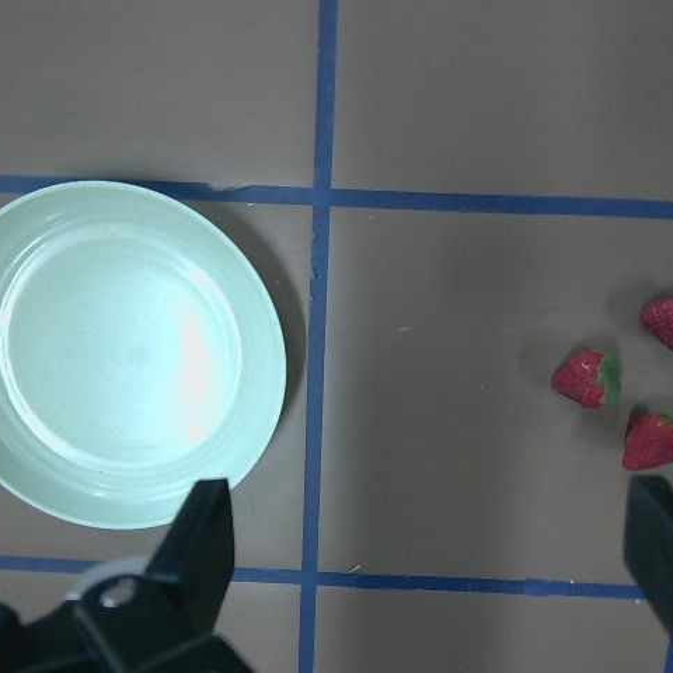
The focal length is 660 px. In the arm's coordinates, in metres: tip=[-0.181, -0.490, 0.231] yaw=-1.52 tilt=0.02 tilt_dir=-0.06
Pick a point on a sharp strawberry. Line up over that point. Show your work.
Sharp strawberry: at (656, 438)
Going straight down, the gripper lands at: (407, 328)
Gap right in the picture ≈ 0.137 m
Gap up in the picture ≈ -0.059 m
Picture right, in the arm's axes = (cos(yaw), sin(yaw)) = (cos(-1.52), sin(-1.52)) = (0.051, -0.999)
Picture up, in the arm's axes = (-sin(yaw), cos(yaw)) = (0.999, 0.051)
Move = gap right * picture right + gap up * picture up = 0.137 * (0.051, -0.999) + (-0.059) * (0.999, 0.051) = (-0.052, -0.140) m
Goal = tip + move = (-0.181, -0.490) + (-0.052, -0.140) = (-0.233, -0.630) m
Length of the move = sqrt((-0.052)^2 + (-0.140)^2) = 0.149 m
Lined up before the move (within 0.02 m)? 0.149 >= 0.02, so no
